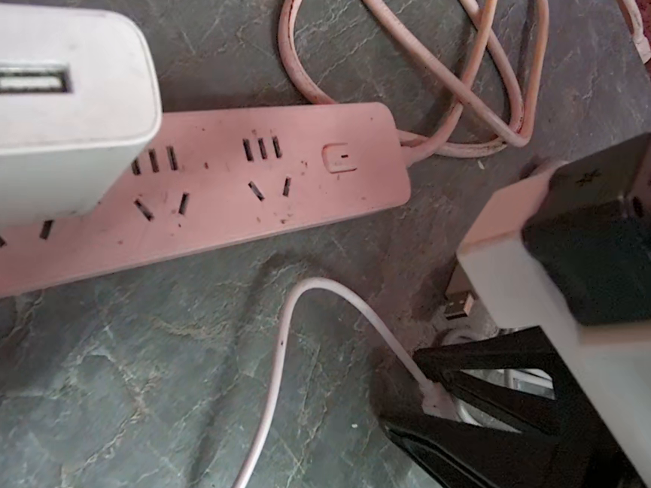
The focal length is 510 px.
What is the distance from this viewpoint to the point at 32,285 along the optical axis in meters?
0.130

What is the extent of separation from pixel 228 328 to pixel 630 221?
134mm

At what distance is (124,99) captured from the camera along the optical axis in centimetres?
9.4

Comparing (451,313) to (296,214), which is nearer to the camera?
(296,214)

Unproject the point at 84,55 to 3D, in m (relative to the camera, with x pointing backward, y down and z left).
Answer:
(-0.091, -0.034, 0.046)

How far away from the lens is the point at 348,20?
264 mm

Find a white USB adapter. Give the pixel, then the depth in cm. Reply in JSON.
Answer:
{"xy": [12, 104], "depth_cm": 8.2}

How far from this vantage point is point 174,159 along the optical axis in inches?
6.35

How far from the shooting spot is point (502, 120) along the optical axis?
331mm

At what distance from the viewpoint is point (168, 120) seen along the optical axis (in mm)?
162

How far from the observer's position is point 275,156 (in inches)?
7.35

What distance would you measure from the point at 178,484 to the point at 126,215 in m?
0.091

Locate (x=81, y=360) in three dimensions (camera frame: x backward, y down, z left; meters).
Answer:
(-0.160, 0.036, 0.081)

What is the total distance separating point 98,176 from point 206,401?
102 mm

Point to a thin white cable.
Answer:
(266, 423)

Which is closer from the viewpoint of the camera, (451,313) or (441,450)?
(441,450)

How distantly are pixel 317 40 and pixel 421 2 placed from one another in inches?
3.51

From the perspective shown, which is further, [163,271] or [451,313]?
[451,313]

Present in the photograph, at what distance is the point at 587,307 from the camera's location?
0.426ft
